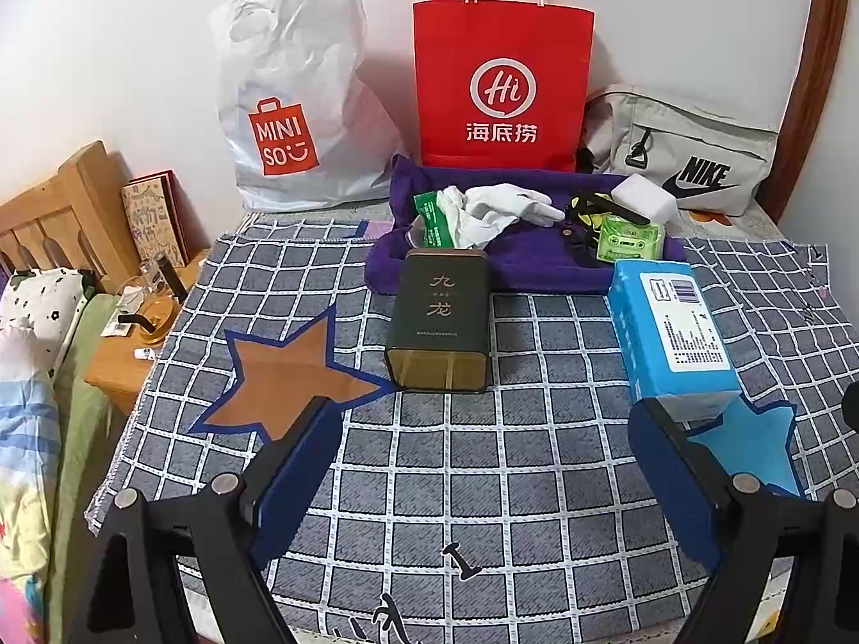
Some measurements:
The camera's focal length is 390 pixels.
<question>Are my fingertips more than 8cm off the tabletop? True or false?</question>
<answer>True.</answer>
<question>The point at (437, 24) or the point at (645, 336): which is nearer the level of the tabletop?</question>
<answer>point at (645, 336)</answer>
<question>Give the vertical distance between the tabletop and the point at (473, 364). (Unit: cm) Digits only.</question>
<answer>4.2</answer>
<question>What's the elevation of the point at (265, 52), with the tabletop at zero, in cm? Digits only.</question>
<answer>23.8</answer>
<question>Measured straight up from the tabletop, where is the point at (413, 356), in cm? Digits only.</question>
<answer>4.9</answer>
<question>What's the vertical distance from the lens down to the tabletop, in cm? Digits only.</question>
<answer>29.4</answer>
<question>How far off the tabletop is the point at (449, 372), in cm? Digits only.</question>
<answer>3.0</answer>
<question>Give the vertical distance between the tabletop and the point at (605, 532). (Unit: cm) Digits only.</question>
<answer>0.0</answer>
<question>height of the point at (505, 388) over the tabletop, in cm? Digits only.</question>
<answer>0.0</answer>
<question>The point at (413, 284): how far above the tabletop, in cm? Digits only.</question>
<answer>5.9</answer>
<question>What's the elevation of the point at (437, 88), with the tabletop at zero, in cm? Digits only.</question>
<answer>15.0</answer>
